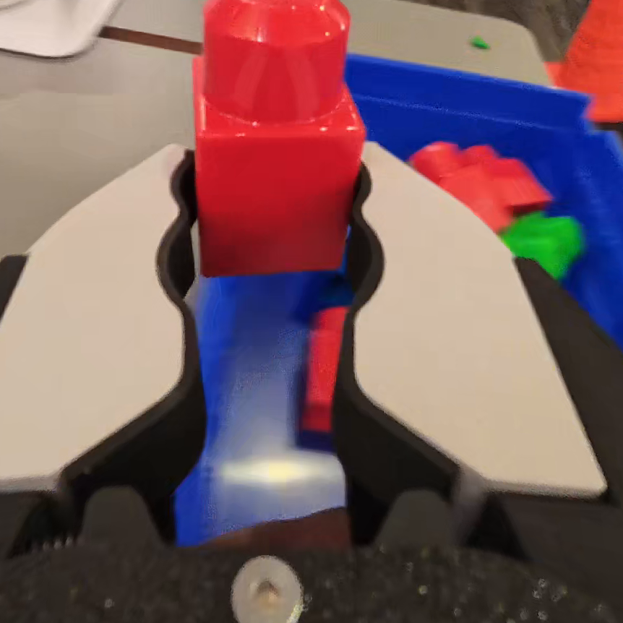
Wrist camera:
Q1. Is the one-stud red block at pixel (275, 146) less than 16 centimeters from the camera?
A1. Yes

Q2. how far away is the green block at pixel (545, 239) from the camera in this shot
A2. Maybe 31.1 centimeters.

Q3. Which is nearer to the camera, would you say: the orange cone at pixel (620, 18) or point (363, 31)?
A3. Point (363, 31) is closest.

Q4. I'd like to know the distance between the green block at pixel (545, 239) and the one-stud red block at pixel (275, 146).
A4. Close to 24.6 centimeters.

